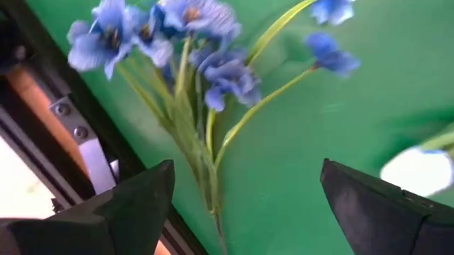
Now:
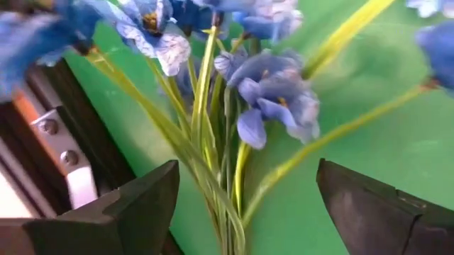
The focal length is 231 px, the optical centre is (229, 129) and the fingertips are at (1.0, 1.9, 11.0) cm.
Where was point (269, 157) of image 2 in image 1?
[228, 119]
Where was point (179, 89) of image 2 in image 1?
[163, 77]
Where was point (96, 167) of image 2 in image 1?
[102, 139]
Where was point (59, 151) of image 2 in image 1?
[72, 128]
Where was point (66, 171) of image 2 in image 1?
[78, 142]
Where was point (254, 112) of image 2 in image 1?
[215, 88]
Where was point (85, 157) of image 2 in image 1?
[93, 132]
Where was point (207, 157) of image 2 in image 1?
[186, 125]
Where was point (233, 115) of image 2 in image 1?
[202, 91]
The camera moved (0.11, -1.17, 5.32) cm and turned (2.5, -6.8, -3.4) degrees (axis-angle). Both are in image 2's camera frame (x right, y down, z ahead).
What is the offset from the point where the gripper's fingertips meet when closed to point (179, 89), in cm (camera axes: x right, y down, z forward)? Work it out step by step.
In image 1: (163, 77)
Lens distortion: small
With the camera's turn undone = (163, 77) rotated by (-2.5, 6.8, 3.4) degrees = (195, 86)
Shift in x = 195 - 179 = 16 px
Pixels from centre = 195 - 229 = -34 px
Depth = (focal length × move right - pixels from centre × move ahead) / shift = (231 × 0.11 - (-34) × 5.32) / 16 = (25.41 - (-180.88)) / 16 = 206.29 / 16 = 12.9 cm
Right of the camera = (x - centre x) × depth / focal length = (179 - 229) × 12.9 / 231 = -2.8 cm
Down from the camera = (y - centre y) × depth / focal length = (89 - 129) × 12.9 / 231 = -2.2 cm
Offset = (right, down, depth) - fingertips = (-2.8, -2.2, 12.9) - (1.0, 1.9, 11.0) = (-3.8, -4.1, 1.9) cm
Is that point where the fingertips would close? no
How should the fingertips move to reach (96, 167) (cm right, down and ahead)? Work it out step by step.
In image 1: (102, 139)
Lens distortion: small
With the camera's turn undone = (102, 139) rotated by (-2.5, 6.8, 3.4) degrees = (135, 142)
Shift in x = 135 - 96 = 39 px
Pixels from centre = 135 - 229 = -94 px
Depth = (focal length × move right - pixels from centre × move ahead) / shift = (231 × 0.11 - (-94) × 5.32) / 39 = (25.41 - (-500.08)) / 39 = 525.49 / 39 = 13.5 cm
Right of the camera = (x - centre x) × depth / focal length = (96 - 229) × 13.5 / 231 = -7.8 cm
Down from the camera = (y - centre y) × depth / focal length = (167 - 129) × 13.5 / 231 = 2.2 cm
Offset = (right, down, depth) - fingertips = (-7.8, 2.2, 13.5) - (1.0, 1.9, 11.0) = (-8.8, 0.3, 2.5) cm
Is that point where the fingertips would close? no
